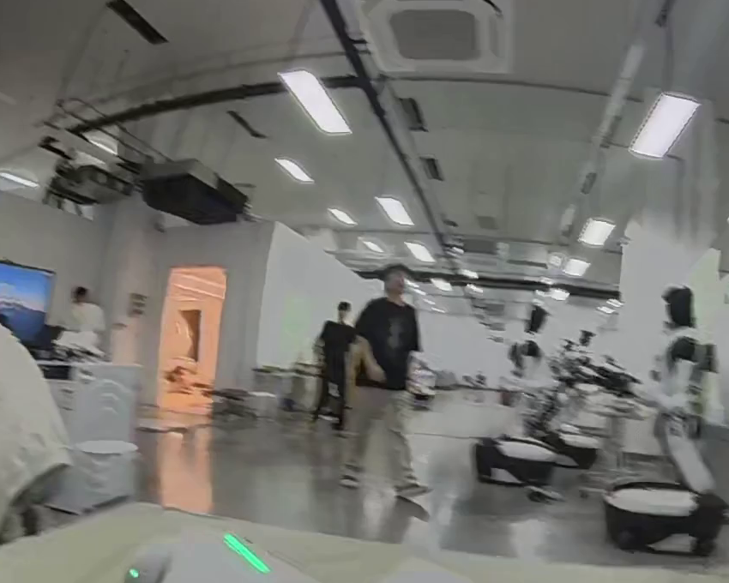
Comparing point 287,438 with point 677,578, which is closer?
point 677,578

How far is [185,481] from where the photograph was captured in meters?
3.588

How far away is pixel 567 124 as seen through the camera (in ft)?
24.158

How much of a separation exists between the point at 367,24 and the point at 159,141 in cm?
583.1

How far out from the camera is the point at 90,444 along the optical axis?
7.520ft

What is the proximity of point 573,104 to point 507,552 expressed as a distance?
6741 mm

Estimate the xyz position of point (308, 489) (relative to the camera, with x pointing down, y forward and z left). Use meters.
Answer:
(1.454, 3.531, 0.480)

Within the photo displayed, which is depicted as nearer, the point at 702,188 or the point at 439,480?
the point at 439,480

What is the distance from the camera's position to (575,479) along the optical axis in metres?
4.017

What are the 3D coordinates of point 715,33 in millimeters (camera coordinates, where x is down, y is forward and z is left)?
(-3407, 4372, -3636)

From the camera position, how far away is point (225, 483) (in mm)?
3618

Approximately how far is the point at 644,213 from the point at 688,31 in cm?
256.7

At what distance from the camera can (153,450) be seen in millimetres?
4678

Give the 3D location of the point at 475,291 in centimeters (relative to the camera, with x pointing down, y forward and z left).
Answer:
(-2.8, 854.7, -193.1)

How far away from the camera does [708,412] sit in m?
2.901

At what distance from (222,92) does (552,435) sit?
5.259m

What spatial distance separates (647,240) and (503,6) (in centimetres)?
430.3

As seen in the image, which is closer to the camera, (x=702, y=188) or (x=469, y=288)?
(x=702, y=188)

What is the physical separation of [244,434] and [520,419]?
3775 millimetres

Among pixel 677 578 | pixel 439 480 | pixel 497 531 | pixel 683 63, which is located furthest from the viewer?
pixel 683 63

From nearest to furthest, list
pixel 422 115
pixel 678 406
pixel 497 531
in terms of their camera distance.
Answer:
pixel 678 406 → pixel 497 531 → pixel 422 115

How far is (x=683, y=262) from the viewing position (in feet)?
18.219

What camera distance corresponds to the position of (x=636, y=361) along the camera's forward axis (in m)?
5.536
